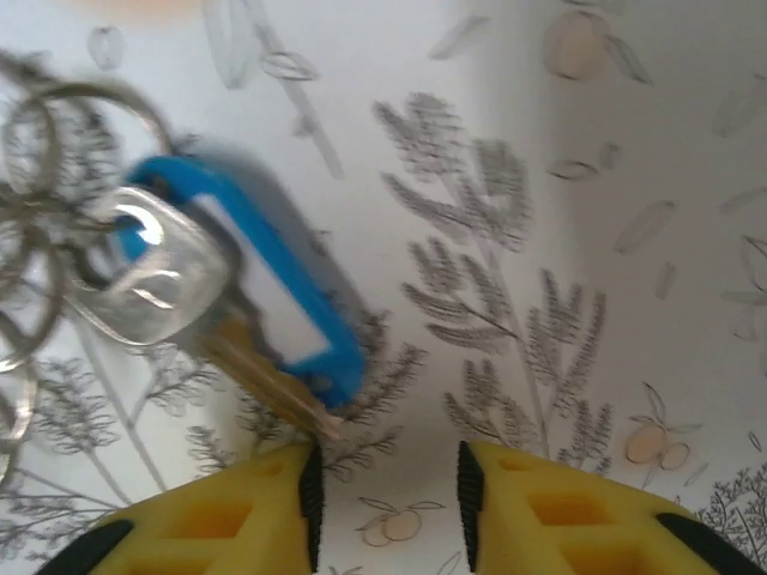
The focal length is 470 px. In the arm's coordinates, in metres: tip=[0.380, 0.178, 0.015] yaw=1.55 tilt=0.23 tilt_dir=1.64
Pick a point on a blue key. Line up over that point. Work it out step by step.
Blue key: pixel (294, 318)
Spot straight below the gripper: (390, 457)
Offset right in the image ~ -0.016 m
Offset up in the image ~ 0.034 m
Image right, in the arm's axes = (cos(yaw), sin(yaw)) = (cos(1.55), sin(1.55)) = (0.021, 1.000)
Image up, in the arm's axes = (-sin(yaw), cos(yaw)) = (-1.000, 0.021)
Move = offset right * image right + offset up * image up = -0.016 * (0.021, 1.000) + 0.034 * (-1.000, 0.021) = (-0.034, -0.015) m
Target = tip + move = (0.380, 0.178) + (-0.034, -0.015) = (0.346, 0.163) m
Length of the move = sqrt((-0.034)**2 + (-0.015)**2) = 0.037 m
Already lined up (within 0.02 m)? 0.037 >= 0.02, so no
